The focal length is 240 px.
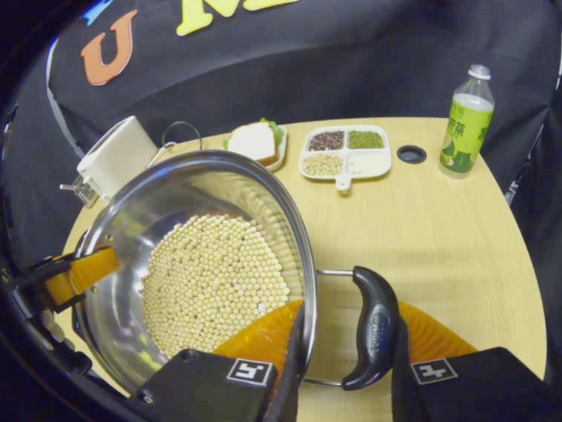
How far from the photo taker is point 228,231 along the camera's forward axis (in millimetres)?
235

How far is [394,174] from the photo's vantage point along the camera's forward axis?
1.179 feet

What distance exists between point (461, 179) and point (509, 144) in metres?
0.511

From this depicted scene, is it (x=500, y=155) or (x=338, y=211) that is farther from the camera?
(x=500, y=155)

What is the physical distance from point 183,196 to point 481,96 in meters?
0.391

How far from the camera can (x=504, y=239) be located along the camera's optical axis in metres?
0.224

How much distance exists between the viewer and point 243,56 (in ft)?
1.645

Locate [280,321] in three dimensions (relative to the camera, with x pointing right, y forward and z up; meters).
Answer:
(-0.004, 0.116, -0.066)

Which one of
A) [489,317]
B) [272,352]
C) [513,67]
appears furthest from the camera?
[513,67]

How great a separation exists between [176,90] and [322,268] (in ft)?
2.282

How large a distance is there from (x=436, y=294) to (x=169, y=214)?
1.086 feet

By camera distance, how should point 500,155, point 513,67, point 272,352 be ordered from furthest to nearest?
point 500,155 > point 513,67 > point 272,352

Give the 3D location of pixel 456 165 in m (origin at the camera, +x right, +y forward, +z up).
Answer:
(0.270, 0.293, 0.085)

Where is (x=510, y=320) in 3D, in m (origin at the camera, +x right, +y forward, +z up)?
(0.264, 0.156, -0.159)

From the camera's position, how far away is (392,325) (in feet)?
0.312

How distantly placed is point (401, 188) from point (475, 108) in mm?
183

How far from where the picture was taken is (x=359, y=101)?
55.5cm

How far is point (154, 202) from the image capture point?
9.64 inches

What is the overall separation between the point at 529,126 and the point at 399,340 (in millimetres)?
875

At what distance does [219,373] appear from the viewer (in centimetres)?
6.3

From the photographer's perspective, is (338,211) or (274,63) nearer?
(338,211)

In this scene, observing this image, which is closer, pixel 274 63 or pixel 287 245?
pixel 287 245

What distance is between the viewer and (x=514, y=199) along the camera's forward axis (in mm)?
624
